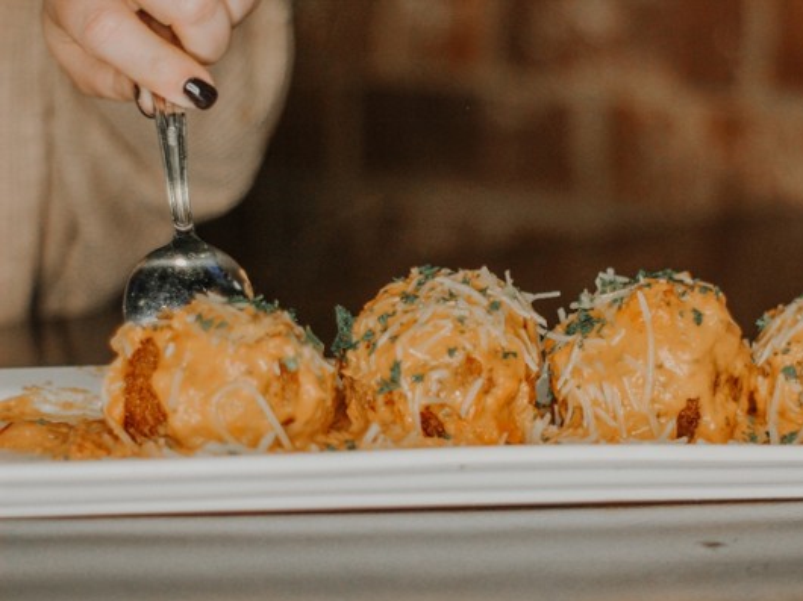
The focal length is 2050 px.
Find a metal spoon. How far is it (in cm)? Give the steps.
Location: (187, 247)
Opposite edges: (174, 108), (181, 305)
Span in pixels = √((181 − 174)² + (305 − 108)²) = 197 px
Physical span ≈ 5.8 cm
Distance from the camera = focal length × physical span / span in pixels = 2050 × 5.8 / 197 = 60.4 cm
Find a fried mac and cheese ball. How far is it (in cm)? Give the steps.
Location: (221, 380)
Opposite edges: (106, 377), (337, 380)
Span in pixels = √((337 − 106)² + (380 − 377)²) = 231 px
Physical span ≈ 5.9 cm
Distance from the camera = focal length × physical span / span in pixels = 2050 × 5.9 / 231 = 52.4 cm
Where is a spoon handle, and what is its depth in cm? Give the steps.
Location: (174, 162)
Opposite edges: (164, 102), (184, 232)
Span in pixels = √((184 − 164)² + (232 − 102)²) = 132 px
Physical span ≈ 3.9 cm
Distance from the camera = focal length × physical span / span in pixels = 2050 × 3.9 / 132 = 60.6 cm
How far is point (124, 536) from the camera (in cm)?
48.0
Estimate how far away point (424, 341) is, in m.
0.54
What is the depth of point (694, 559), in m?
0.47
